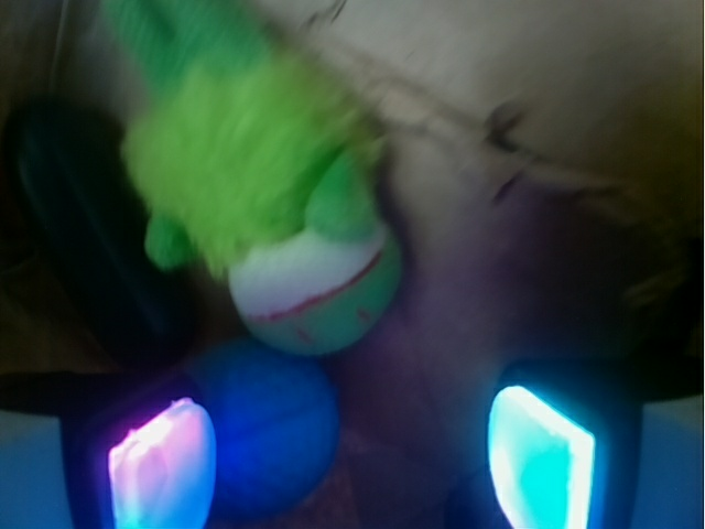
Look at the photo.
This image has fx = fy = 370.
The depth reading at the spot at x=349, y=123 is 3.0 inches.
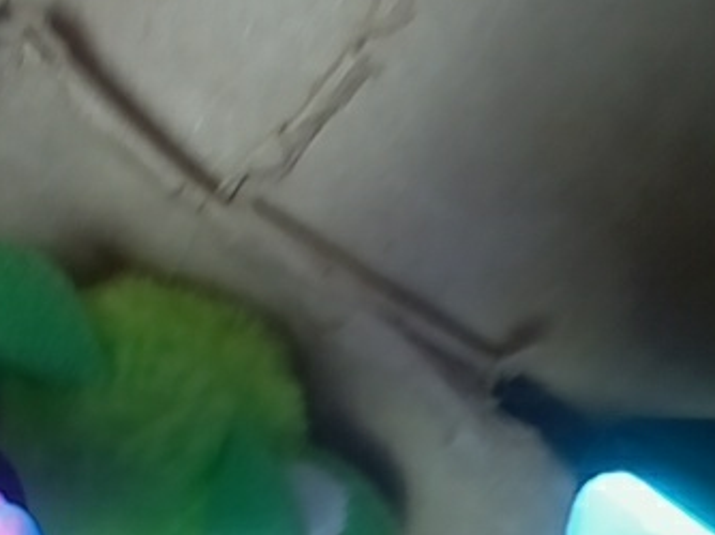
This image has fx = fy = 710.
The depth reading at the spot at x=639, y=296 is 4.0 inches.
